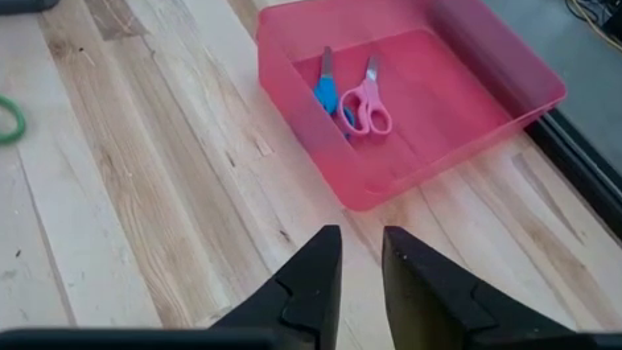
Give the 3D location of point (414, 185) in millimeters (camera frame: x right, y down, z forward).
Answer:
(91, 9, 378)

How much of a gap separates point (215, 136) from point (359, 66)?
0.586ft

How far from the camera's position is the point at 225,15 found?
1.460 ft

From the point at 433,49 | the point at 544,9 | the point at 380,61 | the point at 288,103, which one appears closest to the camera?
the point at 288,103

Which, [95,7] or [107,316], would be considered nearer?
[107,316]

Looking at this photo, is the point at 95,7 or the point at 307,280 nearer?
the point at 307,280

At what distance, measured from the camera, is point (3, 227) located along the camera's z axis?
28.5cm

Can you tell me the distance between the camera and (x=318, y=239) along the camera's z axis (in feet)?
0.31

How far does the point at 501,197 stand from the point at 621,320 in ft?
0.47

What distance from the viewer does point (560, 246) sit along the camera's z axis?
1.294 ft

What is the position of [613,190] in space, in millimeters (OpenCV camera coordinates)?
(306, 16, 423)

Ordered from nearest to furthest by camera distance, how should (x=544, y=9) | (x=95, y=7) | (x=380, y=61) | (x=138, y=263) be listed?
(x=138, y=263)
(x=95, y=7)
(x=380, y=61)
(x=544, y=9)

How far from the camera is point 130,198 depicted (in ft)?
1.04

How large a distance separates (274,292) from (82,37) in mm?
397

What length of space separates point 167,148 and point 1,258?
13.1cm

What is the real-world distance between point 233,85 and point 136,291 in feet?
0.66

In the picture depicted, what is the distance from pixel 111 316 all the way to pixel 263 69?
0.767 ft

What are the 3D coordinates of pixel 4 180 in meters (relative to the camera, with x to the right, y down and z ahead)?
(-0.213, 0.004, 0.302)

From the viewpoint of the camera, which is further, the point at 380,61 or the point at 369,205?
the point at 380,61

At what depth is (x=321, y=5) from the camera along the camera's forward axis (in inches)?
15.39

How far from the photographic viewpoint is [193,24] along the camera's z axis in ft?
1.40

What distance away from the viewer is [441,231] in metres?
0.37

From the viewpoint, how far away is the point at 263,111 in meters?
0.39
